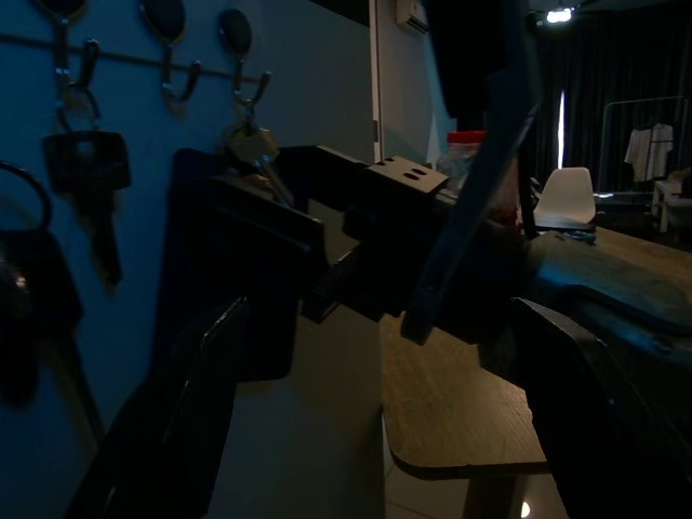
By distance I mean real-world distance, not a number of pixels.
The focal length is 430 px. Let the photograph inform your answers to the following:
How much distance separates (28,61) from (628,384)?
0.559ft

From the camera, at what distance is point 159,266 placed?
0.17 meters

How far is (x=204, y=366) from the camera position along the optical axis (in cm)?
8.0

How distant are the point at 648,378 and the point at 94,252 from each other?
0.19 metres

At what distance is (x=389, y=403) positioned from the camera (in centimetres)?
42.2

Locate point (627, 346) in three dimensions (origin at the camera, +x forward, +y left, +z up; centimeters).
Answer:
(13.6, -9.0, -2.7)

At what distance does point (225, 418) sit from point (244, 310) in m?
0.03

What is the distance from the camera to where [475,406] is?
41.4 centimetres

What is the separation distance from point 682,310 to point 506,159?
80 mm

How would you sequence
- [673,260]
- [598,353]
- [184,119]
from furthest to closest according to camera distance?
[673,260], [184,119], [598,353]

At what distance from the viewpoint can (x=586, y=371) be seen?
75mm

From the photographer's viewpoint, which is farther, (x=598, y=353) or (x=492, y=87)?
(x=492, y=87)

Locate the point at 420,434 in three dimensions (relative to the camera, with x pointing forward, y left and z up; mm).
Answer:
(378, -65, -152)

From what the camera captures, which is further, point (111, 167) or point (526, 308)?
point (111, 167)

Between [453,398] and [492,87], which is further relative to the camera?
[453,398]

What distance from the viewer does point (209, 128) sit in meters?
0.19

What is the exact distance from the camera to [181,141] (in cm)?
17.9

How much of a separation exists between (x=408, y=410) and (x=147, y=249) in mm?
314

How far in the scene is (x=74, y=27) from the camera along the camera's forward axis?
0.14m

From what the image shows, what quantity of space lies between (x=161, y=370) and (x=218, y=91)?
0.15 m

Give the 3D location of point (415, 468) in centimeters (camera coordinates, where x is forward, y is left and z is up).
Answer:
(34.3, -5.6, -16.5)

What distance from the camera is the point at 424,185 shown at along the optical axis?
0.15 m

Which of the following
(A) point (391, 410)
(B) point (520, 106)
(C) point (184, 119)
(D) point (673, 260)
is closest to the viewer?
(B) point (520, 106)
